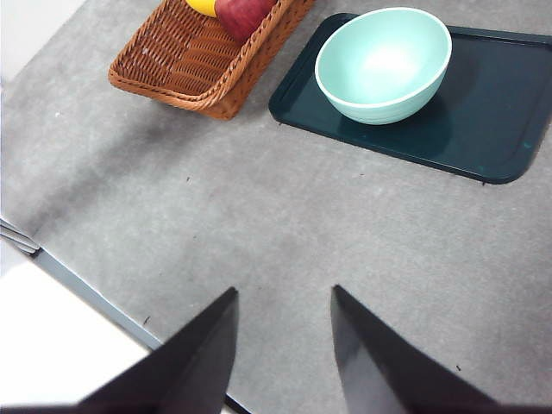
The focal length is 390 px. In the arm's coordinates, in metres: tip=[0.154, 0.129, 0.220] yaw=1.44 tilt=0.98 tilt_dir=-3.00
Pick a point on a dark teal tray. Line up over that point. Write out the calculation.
Dark teal tray: at (479, 131)
Where the gripper would land: (386, 384)
Gap right in the picture ≈ 0.111 m
Gap up in the picture ≈ 0.200 m
Picture right, in the arm's axes = (cos(yaw), sin(yaw)) = (cos(1.44), sin(1.44)) = (0.130, 0.991)
Picture up, in the arm's axes = (-sin(yaw), cos(yaw)) = (-0.991, 0.130)
Move = gap right · picture right + gap up · picture up = 0.111 · (0.130, 0.991) + 0.200 · (-0.991, 0.130) = (-0.184, 0.136) m
Goal = tip + move = (0.154, 0.129) + (-0.184, 0.136) = (-0.030, 0.265) m
Distance to move = √((-0.184)² + 0.136²) = 0.229 m
Lined up before moving (within 0.02 m)? 0.229 ≥ 0.02, so no
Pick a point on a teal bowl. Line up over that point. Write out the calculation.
Teal bowl: at (380, 68)
Where the gripper would land: (386, 384)
Gap right in the picture ≈ 0.039 m
Gap up in the picture ≈ 0.296 m
Picture right, in the arm's axes = (cos(yaw), sin(yaw)) = (cos(1.44), sin(1.44)) = (0.130, 0.991)
Picture up, in the arm's axes = (-sin(yaw), cos(yaw)) = (-0.991, 0.130)
Move = gap right · picture right + gap up · picture up = 0.039 · (0.130, 0.991) + 0.296 · (-0.991, 0.130) = (-0.288, 0.077) m
Goal = tip + move = (0.154, 0.129) + (-0.288, 0.077) = (-0.134, 0.206) m
Distance to move = √((-0.288)² + 0.077²) = 0.298 m
Lined up before moving (within 0.02 m)? 0.298 ≥ 0.02, so no
